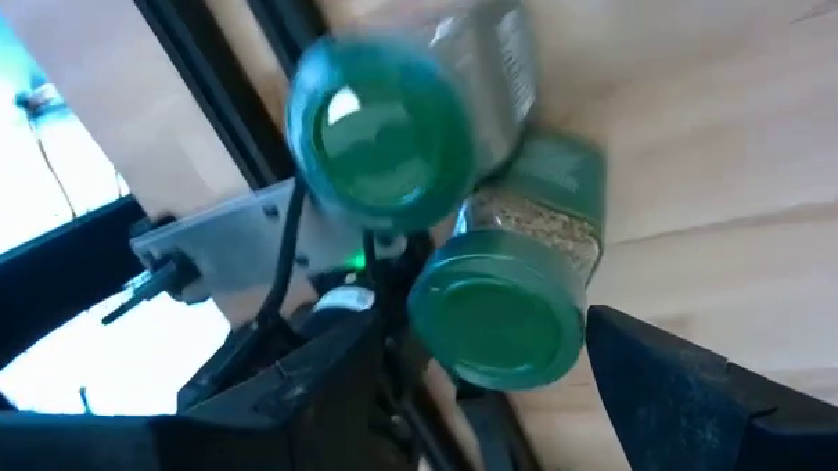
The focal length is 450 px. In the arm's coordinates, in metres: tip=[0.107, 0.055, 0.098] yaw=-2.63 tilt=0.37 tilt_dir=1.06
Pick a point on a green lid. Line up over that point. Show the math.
Green lid: pixel (381, 139)
Where the gripper would land: (482, 319)
Offset right in the image ≈ -0.025 m
Offset up in the image ≈ 0.043 m
Image right, in the arm's axes = (cos(yaw), sin(yaw)) = (cos(-2.63), sin(-2.63)) = (-0.872, -0.490)
Image up, in the arm's axes = (-sin(yaw), cos(yaw)) = (0.490, -0.872)
Move = offset right × image right + offset up × image up = -0.025 × (-0.872, -0.490) + 0.043 × (0.490, -0.872) = (0.043, -0.025) m
New position = tip + move = (0.107, 0.055) + (0.043, -0.025) = (0.150, 0.030) m
Distance to move = √(0.043² + (-0.025)²) = 0.050 m
Lined up already (within 0.02 m)? 0.050 ≥ 0.02, so no
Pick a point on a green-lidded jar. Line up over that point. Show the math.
Green-lidded jar: pixel (497, 305)
Where the gripper would land: (482, 319)
Offset right in the image ≈ 0.004 m
Offset up in the image ≈ 0.005 m
Image right, in the arm's axes = (cos(yaw), sin(yaw)) = (cos(-2.63), sin(-2.63)) = (-0.872, -0.490)
Image up, in the arm's axes = (-sin(yaw), cos(yaw)) = (0.490, -0.872)
Move = offset right × image right + offset up × image up = 0.004 × (-0.872, -0.490) + 0.005 × (0.490, -0.872) = (-0.001, -0.006) m
New position = tip + move = (0.107, 0.055) + (-0.001, -0.006) = (0.106, 0.049) m
Distance to move = √((-0.001)² + (-0.006)²) = 0.006 m
Lined up already (within 0.02 m)? 0.006 < 0.02, so yes
